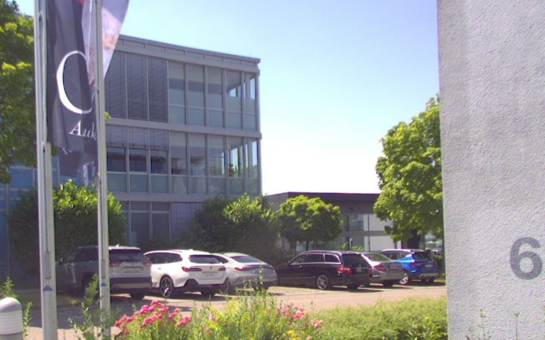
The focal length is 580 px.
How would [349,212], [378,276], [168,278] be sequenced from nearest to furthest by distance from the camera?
[168,278] < [378,276] < [349,212]

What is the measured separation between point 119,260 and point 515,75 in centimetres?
1248

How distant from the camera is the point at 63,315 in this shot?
44.5ft

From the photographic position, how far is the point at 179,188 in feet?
99.4

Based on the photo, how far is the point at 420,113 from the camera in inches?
1122

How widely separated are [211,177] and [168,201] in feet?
10.1

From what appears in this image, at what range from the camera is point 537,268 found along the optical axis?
5.88 m

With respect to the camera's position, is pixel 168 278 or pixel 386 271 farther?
pixel 386 271

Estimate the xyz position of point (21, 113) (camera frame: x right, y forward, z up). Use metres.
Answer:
(-6.13, 13.81, 1.39)

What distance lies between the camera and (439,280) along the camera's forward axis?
2825 cm

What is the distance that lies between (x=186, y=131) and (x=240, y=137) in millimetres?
3424

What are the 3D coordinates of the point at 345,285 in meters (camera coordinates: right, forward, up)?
(2.70, 22.23, -4.26)

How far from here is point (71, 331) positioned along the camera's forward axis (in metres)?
11.0

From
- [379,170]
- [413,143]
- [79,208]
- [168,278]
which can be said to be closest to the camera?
[168,278]

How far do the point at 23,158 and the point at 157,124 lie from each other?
1530 cm

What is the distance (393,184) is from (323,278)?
8.89 metres

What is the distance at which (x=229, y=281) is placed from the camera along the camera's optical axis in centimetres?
1923

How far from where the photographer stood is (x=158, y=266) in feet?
60.2

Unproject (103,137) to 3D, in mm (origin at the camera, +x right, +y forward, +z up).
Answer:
(-8101, 27519, 1557)

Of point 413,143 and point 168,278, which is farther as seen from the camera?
point 413,143

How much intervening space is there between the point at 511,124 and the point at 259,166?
2749 cm

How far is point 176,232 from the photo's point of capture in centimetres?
2954
